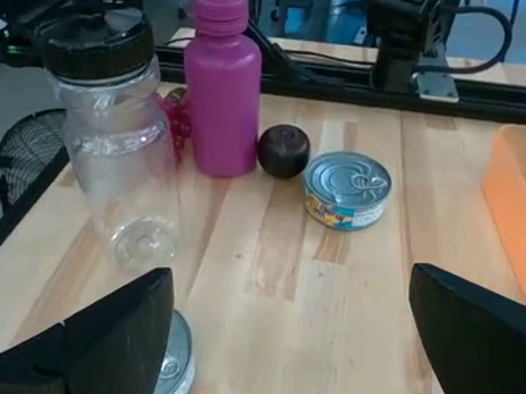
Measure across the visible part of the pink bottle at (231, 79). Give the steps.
Real size ≈ 6.9 cm
Opposite edges: (185, 79), (259, 79)
Size in pixels = 259 - 185 = 74 px
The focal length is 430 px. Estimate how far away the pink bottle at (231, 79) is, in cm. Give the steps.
Depth = focal length × real size / size in pixels = 430 × 6.9 / 74 = 40.1 cm
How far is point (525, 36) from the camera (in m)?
2.81
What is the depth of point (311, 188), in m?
0.42
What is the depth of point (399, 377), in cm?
31.5
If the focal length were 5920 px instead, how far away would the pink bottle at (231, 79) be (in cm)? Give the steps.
Depth = focal length × real size / size in pixels = 5920 × 6.9 / 74 = 552.0 cm
